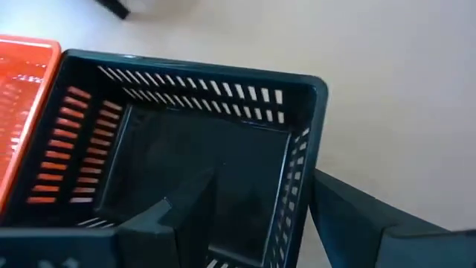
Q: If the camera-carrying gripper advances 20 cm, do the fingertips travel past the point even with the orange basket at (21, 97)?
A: Yes
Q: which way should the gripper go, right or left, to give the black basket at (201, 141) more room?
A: Right
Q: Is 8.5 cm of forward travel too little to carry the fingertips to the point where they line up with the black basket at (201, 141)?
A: No
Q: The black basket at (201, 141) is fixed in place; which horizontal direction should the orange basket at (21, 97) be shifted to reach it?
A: Right
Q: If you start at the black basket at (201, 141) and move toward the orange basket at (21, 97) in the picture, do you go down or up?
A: Up
